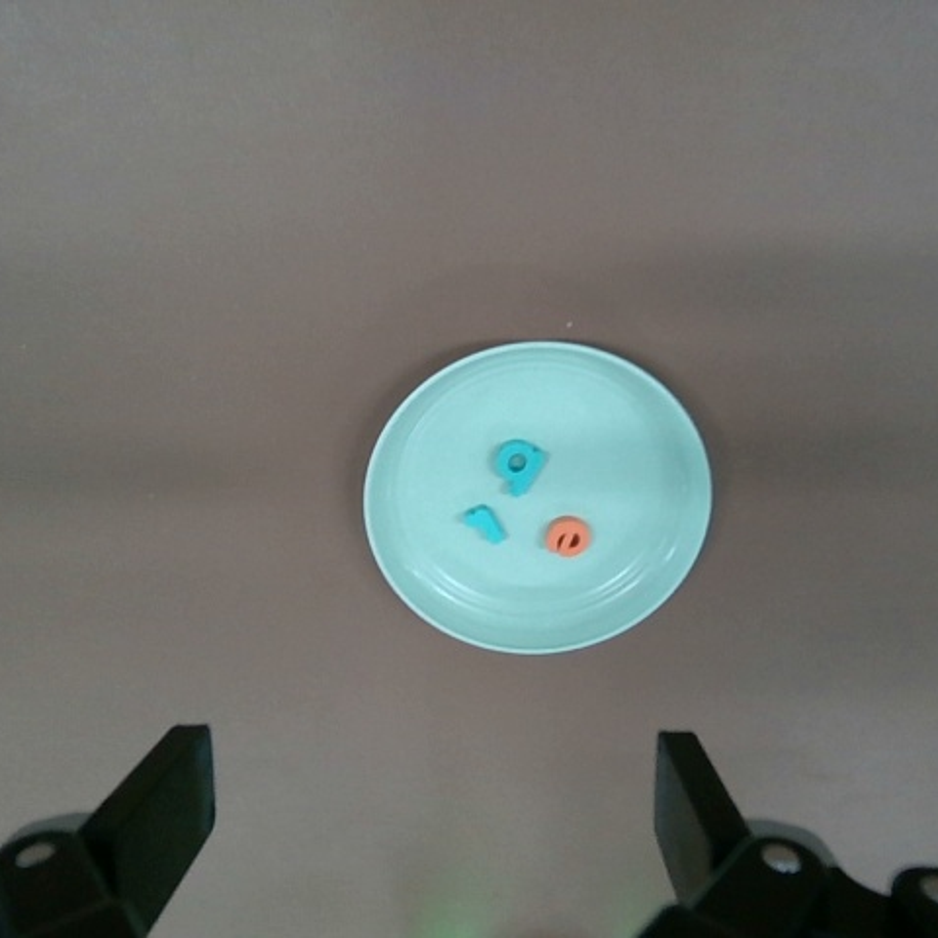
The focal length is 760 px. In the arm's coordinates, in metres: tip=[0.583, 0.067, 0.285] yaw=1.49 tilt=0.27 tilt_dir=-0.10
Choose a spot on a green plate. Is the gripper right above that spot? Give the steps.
Green plate: pixel (526, 596)
Spot straight below the gripper: (468, 389)
Gap right in the image: about 0.033 m
Gap up in the image: about -0.137 m
Image right, in the arm's axes = (cos(yaw), sin(yaw)) = (cos(1.49), sin(1.49)) = (0.081, 0.997)
Image up, in the arm's axes = (-sin(yaw), cos(yaw)) = (-0.997, 0.081)
Move = gap right * image right + gap up * image up = 0.033 * (0.081, 0.997) + (-0.137) * (-0.997, 0.081) = (0.139, 0.022) m
Goal = tip + move = (0.583, 0.067) + (0.139, 0.022) = (0.722, 0.089) m
Distance to move = sqrt(0.139^2 + 0.022^2) = 0.141 m
Lined up (within 0.02 m)? 0.141 >= 0.02, so no
